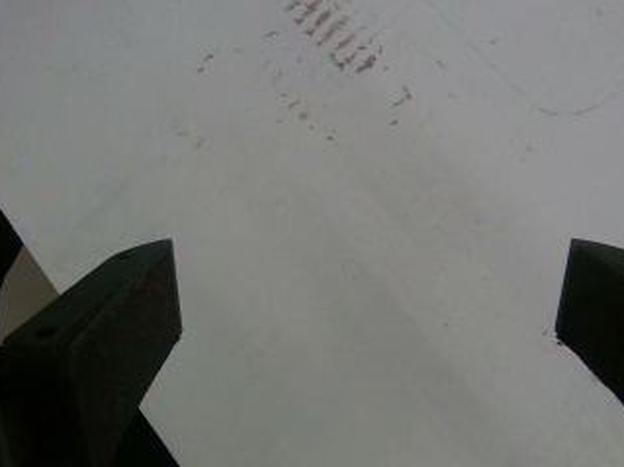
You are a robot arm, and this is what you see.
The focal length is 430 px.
- What's the range from the camera to the spot at pixel (x=329, y=290)? No need to be exact.
- 25 cm.
- What's the z-distance of the spot at pixel (x=235, y=350) from the camera? No need to be exact.
- 25 cm.
- Find the depth of the spot at pixel (x=493, y=149). No need to be exact.
- 26 cm.
- Camera-to-spot at pixel (x=423, y=225) range? No need to be exact.
- 25 cm.
- What's the z-distance of the spot at pixel (x=491, y=395) from the camera? No need to be exact.
- 23 cm.
